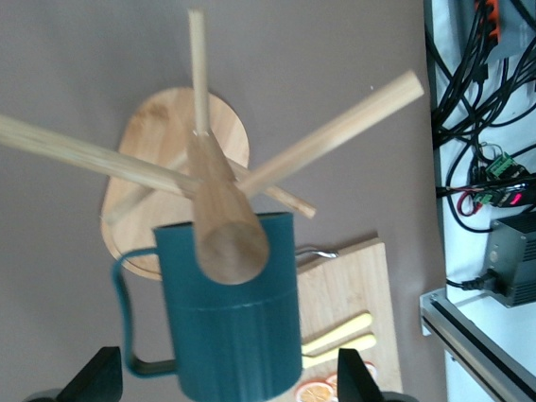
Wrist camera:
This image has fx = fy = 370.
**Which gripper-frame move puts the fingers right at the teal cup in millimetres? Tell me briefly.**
4 mm right, 21 mm up and 12 mm back in the gripper frame.

